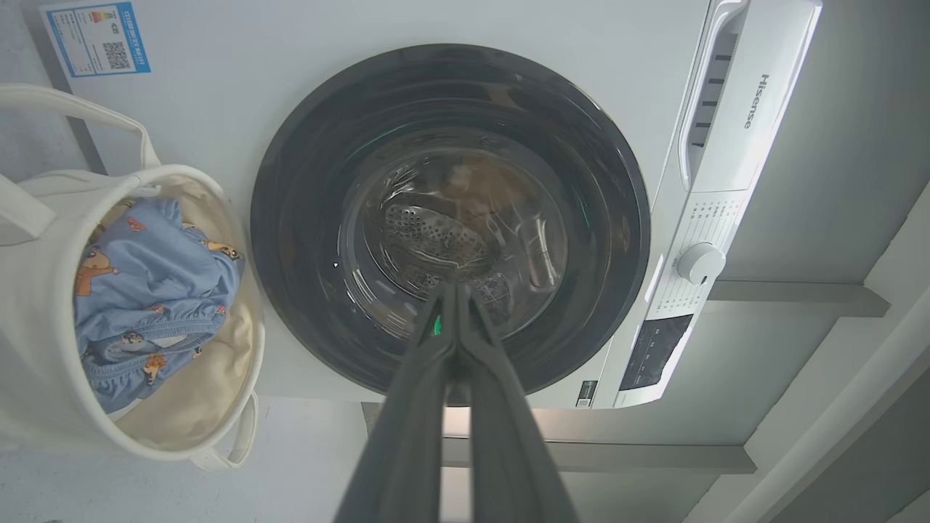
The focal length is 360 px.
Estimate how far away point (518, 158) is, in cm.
42.9
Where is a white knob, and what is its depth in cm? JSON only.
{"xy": [702, 262], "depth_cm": 45.7}
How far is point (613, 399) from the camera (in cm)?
62.1
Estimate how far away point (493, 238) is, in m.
0.518
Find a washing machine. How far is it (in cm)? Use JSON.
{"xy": [511, 146], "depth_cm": 42.2}
